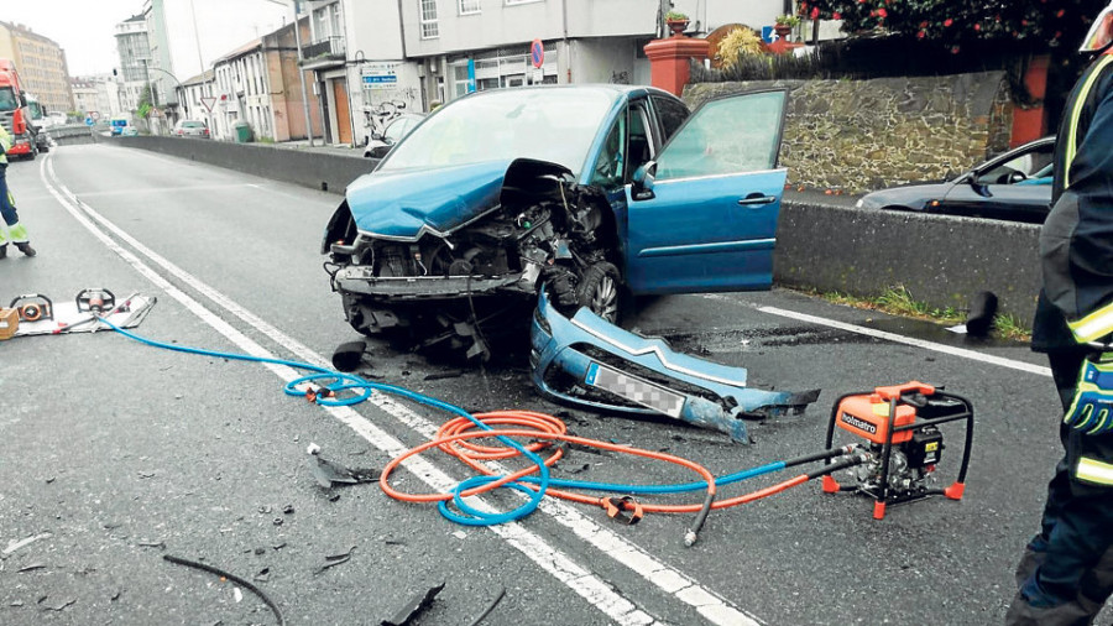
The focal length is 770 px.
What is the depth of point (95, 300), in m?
7.027
